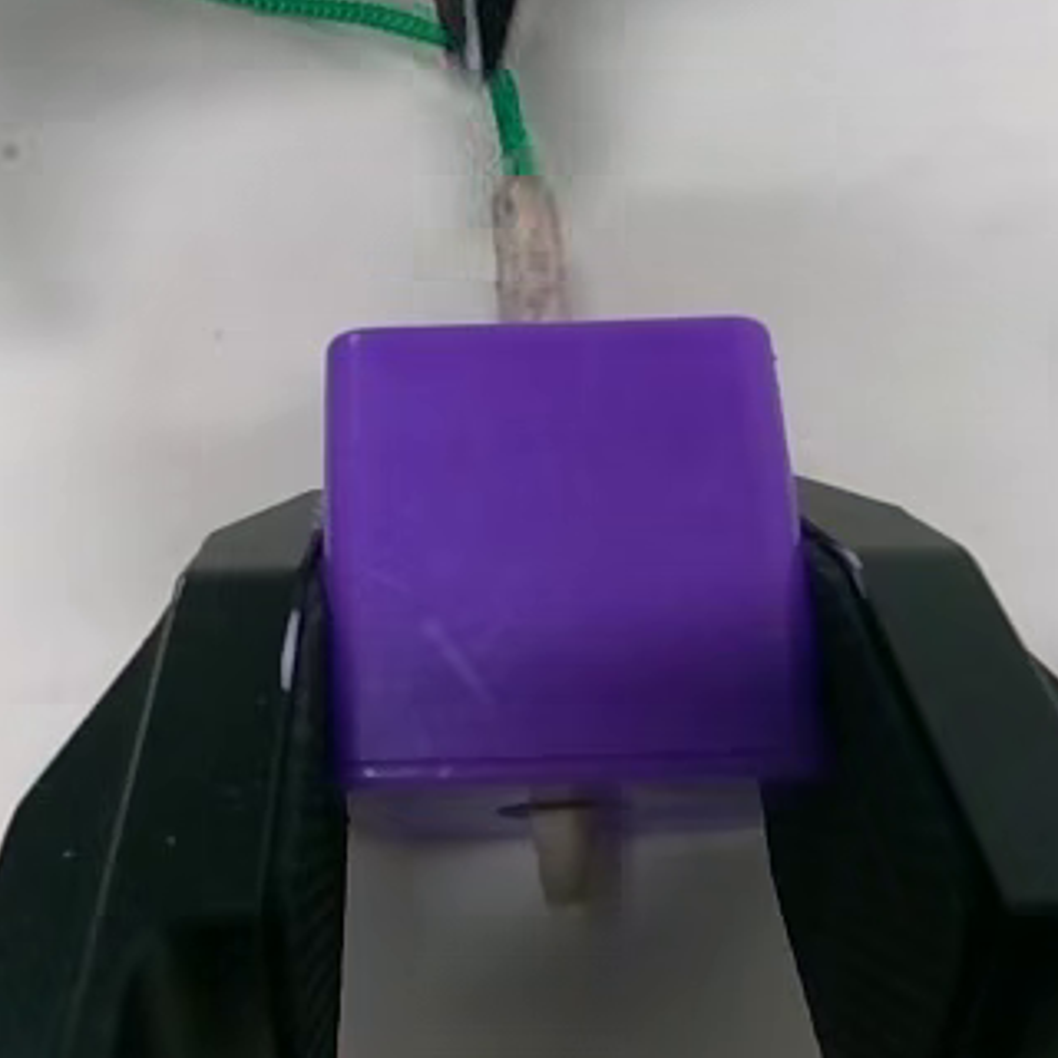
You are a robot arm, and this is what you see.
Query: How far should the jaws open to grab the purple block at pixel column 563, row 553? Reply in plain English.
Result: From the image, the width of the purple block at pixel column 563, row 553 is estimated at 2.7 centimeters.
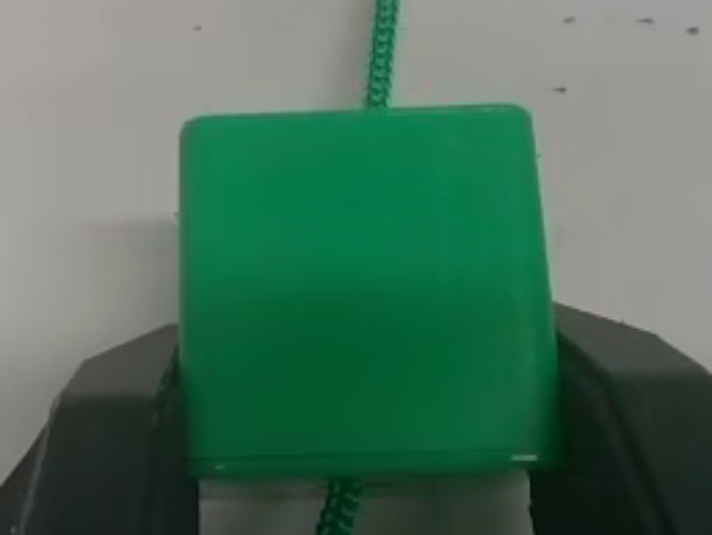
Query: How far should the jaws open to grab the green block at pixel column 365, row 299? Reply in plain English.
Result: From the image, the width of the green block at pixel column 365, row 299 is estimated at 2.8 centimeters.
